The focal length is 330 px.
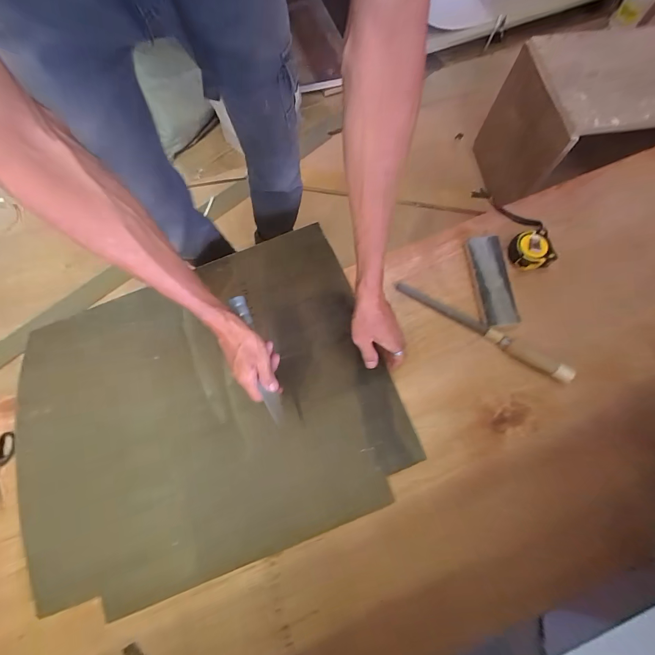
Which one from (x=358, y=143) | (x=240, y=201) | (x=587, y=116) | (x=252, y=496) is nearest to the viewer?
(x=358, y=143)

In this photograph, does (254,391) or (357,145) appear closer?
(357,145)

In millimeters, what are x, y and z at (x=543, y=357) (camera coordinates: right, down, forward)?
(691, 97, 1054)

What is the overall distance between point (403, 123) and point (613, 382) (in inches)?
34.34

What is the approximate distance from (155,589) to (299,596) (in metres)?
0.22

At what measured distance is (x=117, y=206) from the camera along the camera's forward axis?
1.040 ft

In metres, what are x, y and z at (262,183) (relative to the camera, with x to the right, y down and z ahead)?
(-0.139, -0.308, 0.701)

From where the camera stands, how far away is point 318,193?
127.6 cm

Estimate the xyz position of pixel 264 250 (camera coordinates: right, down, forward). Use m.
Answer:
(-0.135, -0.165, 0.707)

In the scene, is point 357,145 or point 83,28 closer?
point 357,145

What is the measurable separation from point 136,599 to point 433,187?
1432 millimetres

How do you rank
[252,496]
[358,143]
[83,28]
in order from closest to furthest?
[358,143], [83,28], [252,496]

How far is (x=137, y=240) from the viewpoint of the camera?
0.34 meters

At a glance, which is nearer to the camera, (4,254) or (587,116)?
(587,116)

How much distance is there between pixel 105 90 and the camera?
41.3cm

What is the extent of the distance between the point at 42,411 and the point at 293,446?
1.503 ft

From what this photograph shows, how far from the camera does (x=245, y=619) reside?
48.8cm

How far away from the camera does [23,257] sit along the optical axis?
1.16 m

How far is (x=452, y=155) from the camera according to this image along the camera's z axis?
123.8cm

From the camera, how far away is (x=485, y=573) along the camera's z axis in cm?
46.4

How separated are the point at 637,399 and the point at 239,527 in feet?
2.92

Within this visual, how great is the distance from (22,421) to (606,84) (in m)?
1.39

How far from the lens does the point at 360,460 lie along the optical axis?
53.5 cm
